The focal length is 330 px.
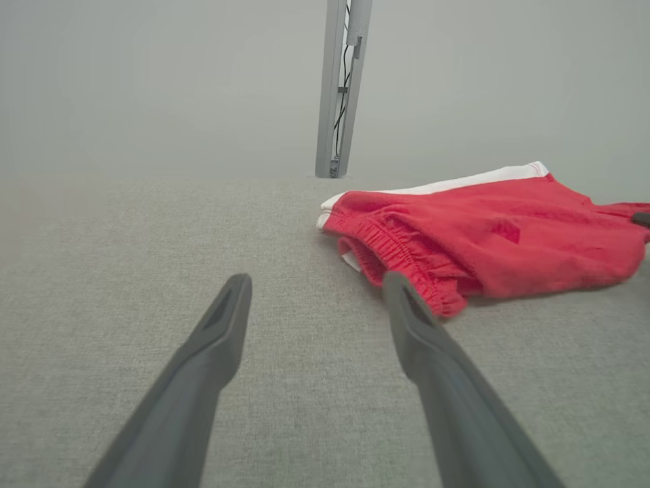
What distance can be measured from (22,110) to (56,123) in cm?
5.8

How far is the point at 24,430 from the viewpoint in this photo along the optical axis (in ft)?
0.466

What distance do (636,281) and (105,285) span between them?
409 millimetres

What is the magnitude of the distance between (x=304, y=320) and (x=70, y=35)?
0.660 meters

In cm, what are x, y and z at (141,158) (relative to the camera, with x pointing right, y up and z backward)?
(-37.0, 17.3, -67.1)

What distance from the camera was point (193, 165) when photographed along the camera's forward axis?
0.690 meters

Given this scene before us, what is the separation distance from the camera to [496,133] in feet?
2.327

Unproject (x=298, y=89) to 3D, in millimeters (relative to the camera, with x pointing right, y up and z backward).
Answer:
(-49, 285, -626)

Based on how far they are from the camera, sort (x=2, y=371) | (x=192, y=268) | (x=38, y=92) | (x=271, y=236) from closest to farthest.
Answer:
(x=2, y=371), (x=192, y=268), (x=271, y=236), (x=38, y=92)

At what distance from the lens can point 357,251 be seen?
0.232 m

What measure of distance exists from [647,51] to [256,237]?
85.0 centimetres

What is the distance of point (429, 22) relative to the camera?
0.587 m

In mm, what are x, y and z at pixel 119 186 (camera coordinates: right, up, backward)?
(-219, 62, -353)

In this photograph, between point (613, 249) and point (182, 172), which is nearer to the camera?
point (613, 249)

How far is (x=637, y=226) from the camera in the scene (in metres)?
0.283

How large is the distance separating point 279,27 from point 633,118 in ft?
2.480

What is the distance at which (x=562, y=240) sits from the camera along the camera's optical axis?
0.864 ft

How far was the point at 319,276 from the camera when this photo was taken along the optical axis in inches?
9.45

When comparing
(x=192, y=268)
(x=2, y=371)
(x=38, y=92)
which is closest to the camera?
(x=2, y=371)

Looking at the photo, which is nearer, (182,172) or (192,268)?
(192,268)

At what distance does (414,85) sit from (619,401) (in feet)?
2.004

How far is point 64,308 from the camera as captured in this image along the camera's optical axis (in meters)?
0.201

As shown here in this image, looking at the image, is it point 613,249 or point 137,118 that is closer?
point 613,249
